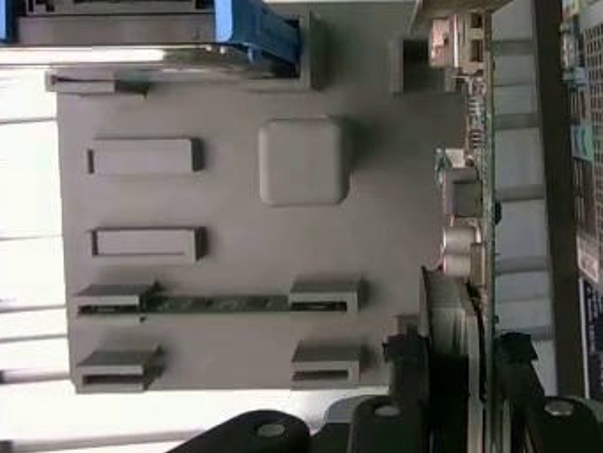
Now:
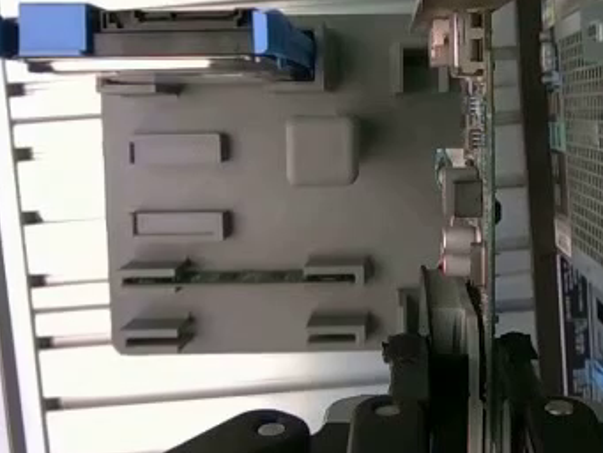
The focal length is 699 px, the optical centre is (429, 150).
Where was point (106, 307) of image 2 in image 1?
[63, 337]
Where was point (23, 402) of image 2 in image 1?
out of view
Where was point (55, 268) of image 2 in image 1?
[6, 292]
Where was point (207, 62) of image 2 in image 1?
[161, 54]
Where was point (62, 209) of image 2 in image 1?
[15, 225]
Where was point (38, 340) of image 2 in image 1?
out of view
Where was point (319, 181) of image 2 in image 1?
[303, 194]
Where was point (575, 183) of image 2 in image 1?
[602, 196]
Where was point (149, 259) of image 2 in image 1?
[111, 283]
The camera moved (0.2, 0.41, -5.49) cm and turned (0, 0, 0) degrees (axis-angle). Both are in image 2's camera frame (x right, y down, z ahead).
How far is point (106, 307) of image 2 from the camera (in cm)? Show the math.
Match in image 1: (63, 337)
Lens distortion: small
Corrected for the turn = (63, 337) rotated by (0, 0, 0) degrees = (63, 337)
Shift in x = 63 - 106 = -43 px
Pixels from centre = 63 - 429 = -366 px
Depth = (focal length · move right - pixels from centre · move ahead) / shift = (699 · 0.2 - (-366) · (-5.49)) / (-43) = (139.8 - 2009.34) / (-43) = -1869.54 / (-43) = 43.5 cm
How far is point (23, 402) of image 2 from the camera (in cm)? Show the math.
Match in image 1: out of view, so can't triangulate
Depth by eye ≈ 43.9 cm
